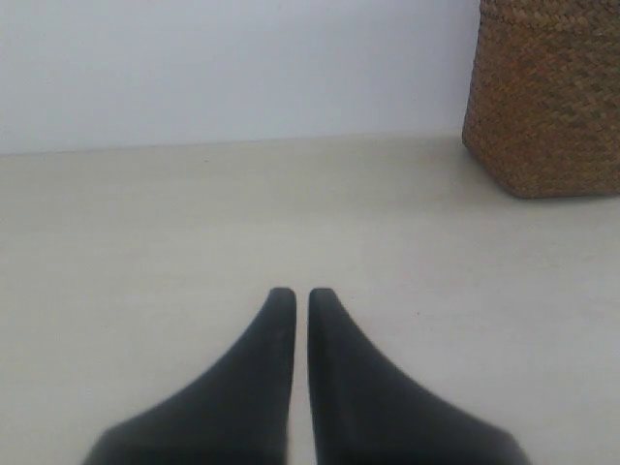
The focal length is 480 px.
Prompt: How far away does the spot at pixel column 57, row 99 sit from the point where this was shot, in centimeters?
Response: 63.5 cm

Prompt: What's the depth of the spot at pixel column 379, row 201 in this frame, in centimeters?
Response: 52.3 cm

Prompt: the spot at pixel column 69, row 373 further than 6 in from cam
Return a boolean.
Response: true

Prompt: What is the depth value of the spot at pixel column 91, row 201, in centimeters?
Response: 54.4 cm

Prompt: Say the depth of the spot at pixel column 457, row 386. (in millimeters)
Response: 318 mm

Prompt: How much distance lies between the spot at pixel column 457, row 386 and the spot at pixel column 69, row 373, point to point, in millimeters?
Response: 267 mm

